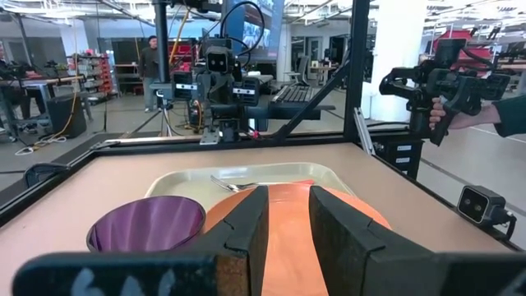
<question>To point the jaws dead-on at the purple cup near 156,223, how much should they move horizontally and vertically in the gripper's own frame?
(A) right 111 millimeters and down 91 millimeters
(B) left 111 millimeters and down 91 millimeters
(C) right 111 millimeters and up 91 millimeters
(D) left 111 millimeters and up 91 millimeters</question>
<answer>(B) left 111 millimeters and down 91 millimeters</answer>
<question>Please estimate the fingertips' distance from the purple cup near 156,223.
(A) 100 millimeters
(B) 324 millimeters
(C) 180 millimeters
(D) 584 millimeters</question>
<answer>(C) 180 millimeters</answer>
